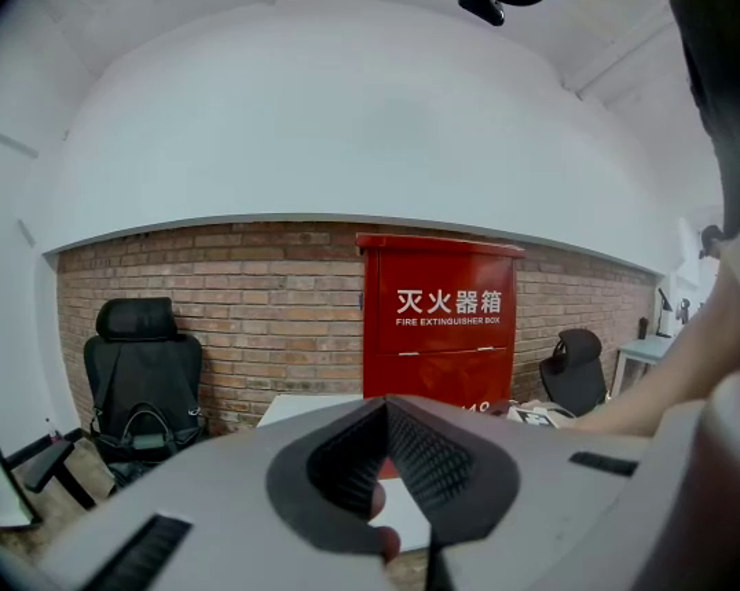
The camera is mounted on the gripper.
(1) I need the depth offset of point (273,385) relative to point (367,129), please.
Solution: Approximately 13.0 cm
(2) depth from camera for point (351,175)
Solution: Approximately 65.9 cm
(3) What depth would a depth sensor at the camera report for point (314,105)?
Solution: Approximately 63.3 cm
(4) Ranking point (334,285) and point (315,209) by distance from the camera, which comes out farther?
Solution: Point (334,285)
(5) Is it more than 100 cm from the camera to point (323,109)? True or false?
Solution: False
